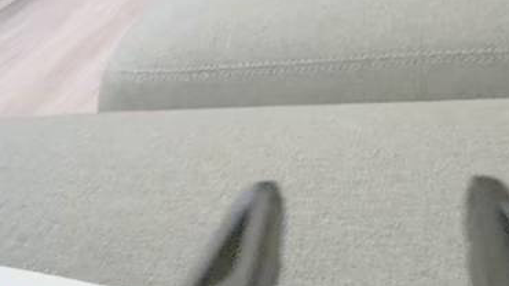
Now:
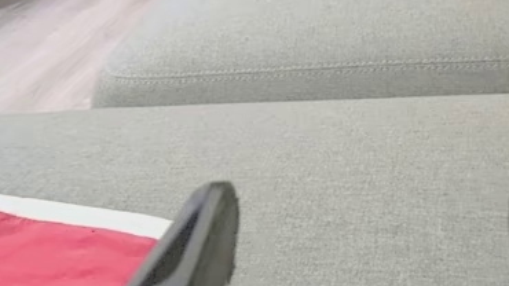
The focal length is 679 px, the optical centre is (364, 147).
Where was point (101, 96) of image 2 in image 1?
[107, 94]
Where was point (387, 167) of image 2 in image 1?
[420, 204]
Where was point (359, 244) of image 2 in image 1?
out of view
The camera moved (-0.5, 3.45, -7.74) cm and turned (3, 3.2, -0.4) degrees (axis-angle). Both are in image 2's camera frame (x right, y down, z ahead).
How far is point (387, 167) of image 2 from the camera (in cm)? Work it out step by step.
Same point in image 1: (420, 204)
Lens distortion: small
Corrected for the turn = (420, 204) rotated by (-3, -3.2, 0.4) degrees = (382, 240)
Shift in y = 240 − 167 = 73 px
Pixels from centre = 240 − 147 = 93 px
Depth = (focal length × move down − pixels from centre × move ahead) ÷ shift = (679 × 3.45 − 93 × (-7.74)) ÷ 73 = (2342.55 − (-719.82)) ÷ 73 = 3062.37 ÷ 73 = 42.0 cm
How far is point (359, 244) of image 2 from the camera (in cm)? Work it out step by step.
Same point in image 1: out of view, so can't triangulate
Estimated depth ≈ 34.9 cm
